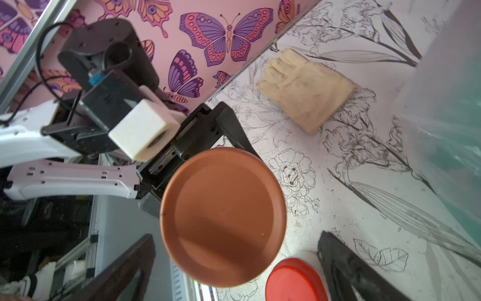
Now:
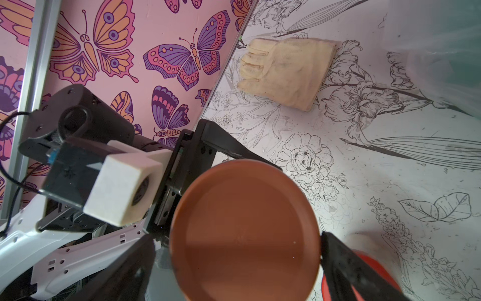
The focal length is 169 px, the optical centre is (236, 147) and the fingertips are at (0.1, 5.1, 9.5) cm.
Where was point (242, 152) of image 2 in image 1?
[245, 145]
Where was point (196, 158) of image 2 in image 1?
[205, 133]
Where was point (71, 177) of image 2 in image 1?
[108, 103]
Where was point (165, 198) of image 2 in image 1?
[165, 154]
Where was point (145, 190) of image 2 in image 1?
[157, 140]
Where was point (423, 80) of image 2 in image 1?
[412, 150]
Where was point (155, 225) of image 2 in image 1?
[148, 173]
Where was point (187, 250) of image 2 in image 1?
[176, 206]
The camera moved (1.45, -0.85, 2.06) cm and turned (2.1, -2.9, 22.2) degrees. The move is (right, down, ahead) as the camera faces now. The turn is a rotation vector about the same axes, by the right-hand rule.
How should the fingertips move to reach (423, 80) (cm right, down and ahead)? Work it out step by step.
In image 1: (412, 150)
Lens distortion: small
Without the rotation = (412, 150) rotated by (-2.1, 2.9, -22.2) degrees = (418, 85)
Shift in x = 418 - 423 = -5 px, too small to triangulate
Depth ≈ 16.6 cm
Right of the camera ≈ 18.5 cm
Down from the camera ≈ -6.1 cm
From the fingertips = (right, down, depth) - fingertips = (18.5, -6.1, 16.6) - (0.1, 5.1, 9.5) = (18.4, -11.2, 7.1) cm
Between the fingers? no
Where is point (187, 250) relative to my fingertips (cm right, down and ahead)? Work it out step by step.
In image 1: (176, 206)
Lens distortion: small, but non-square pixels can throw off triangulation
Depth ≈ 9.0 cm
Right of the camera ≈ -2.6 cm
Down from the camera ≈ 5.1 cm
From the fingertips = (right, down, depth) - fingertips = (-2.6, 5.1, 9.0) - (0.1, 5.1, 9.5) = (-2.7, 0.0, -0.5) cm
Between the fingers? maybe
